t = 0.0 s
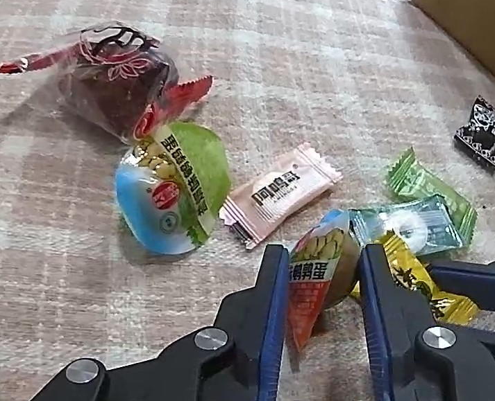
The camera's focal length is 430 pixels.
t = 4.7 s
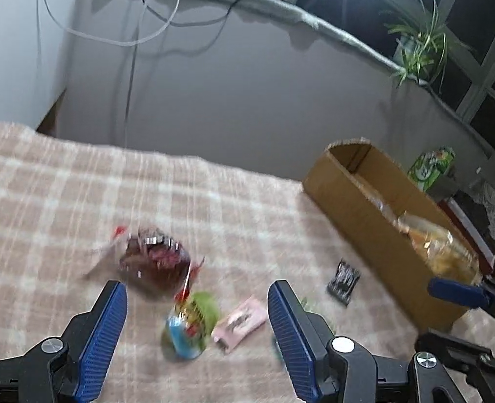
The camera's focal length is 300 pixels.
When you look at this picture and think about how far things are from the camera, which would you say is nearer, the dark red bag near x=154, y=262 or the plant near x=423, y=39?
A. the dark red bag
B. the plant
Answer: A. the dark red bag
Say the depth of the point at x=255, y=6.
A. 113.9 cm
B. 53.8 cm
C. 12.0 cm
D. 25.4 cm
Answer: B. 53.8 cm
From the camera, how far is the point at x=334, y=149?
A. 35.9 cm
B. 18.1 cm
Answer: A. 35.9 cm
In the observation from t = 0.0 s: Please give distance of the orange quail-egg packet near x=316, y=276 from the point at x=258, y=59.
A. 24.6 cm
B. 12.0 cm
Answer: B. 12.0 cm
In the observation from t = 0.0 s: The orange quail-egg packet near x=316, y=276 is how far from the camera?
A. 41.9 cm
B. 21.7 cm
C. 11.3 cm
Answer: C. 11.3 cm
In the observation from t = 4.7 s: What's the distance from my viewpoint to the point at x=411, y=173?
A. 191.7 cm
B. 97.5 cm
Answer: B. 97.5 cm
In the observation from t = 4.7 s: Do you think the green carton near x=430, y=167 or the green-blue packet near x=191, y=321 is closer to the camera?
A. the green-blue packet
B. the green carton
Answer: A. the green-blue packet
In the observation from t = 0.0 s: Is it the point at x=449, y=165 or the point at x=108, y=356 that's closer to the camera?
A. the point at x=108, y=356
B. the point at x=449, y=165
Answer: A. the point at x=108, y=356
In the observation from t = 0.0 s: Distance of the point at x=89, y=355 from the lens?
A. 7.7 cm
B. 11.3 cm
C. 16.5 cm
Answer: B. 11.3 cm
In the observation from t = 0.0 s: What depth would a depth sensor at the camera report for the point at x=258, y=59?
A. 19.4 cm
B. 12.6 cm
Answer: A. 19.4 cm
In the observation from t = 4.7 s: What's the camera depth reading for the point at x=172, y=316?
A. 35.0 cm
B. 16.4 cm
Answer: B. 16.4 cm
